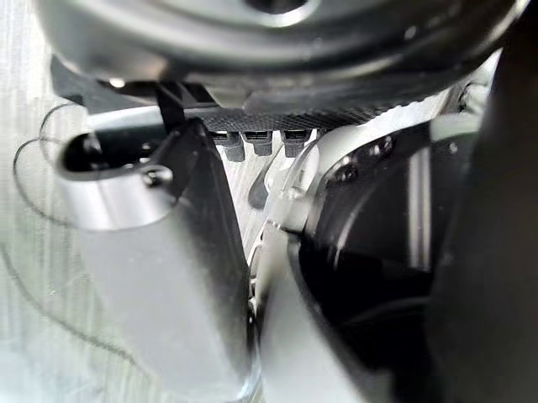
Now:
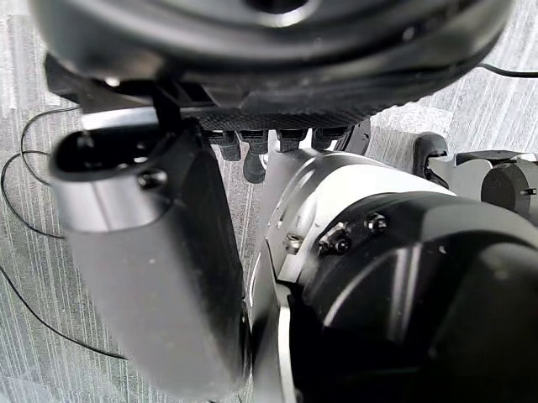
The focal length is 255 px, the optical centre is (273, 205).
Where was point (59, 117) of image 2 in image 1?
[77, 109]
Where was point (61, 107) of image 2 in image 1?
hidden
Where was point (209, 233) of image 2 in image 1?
on the gripper
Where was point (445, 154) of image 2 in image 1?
hidden
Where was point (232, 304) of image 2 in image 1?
on the gripper
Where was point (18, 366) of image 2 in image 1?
out of view
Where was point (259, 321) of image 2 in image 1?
on the gripper
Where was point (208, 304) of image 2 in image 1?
on the gripper
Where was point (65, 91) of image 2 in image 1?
on the gripper
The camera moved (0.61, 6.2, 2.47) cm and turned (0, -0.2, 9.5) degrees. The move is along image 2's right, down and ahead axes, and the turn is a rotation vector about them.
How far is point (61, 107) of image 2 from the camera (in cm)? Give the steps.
Same point in image 1: hidden, so can't triangulate
Estimated depth ≈ 60.0 cm
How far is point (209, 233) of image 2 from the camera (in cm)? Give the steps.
Same point in image 1: it moves with the camera, so can't triangulate
Estimated depth ≈ 5.9 cm
